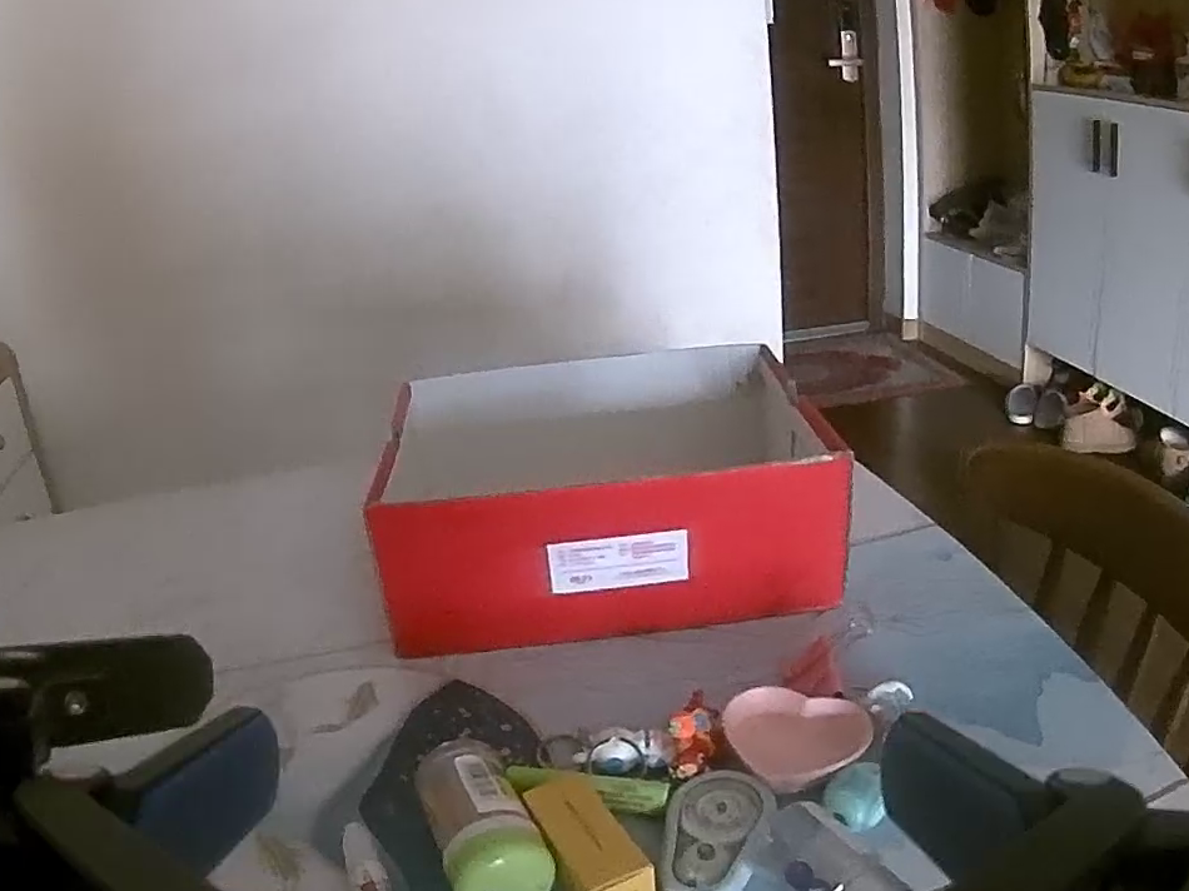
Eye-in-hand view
If a camera held a short fixed distance away must tile images to capture a whole object, which of the pink heart-shaped bowl at pixel column 794, row 740 or the red cardboard box at pixel column 655, row 491 would need more tiles?
The red cardboard box

Suppose the length of the pink heart-shaped bowl at pixel column 794, row 740 minus the length of the red cardboard box at pixel column 655, row 491 came out above zero. Must something have gone wrong?
Yes

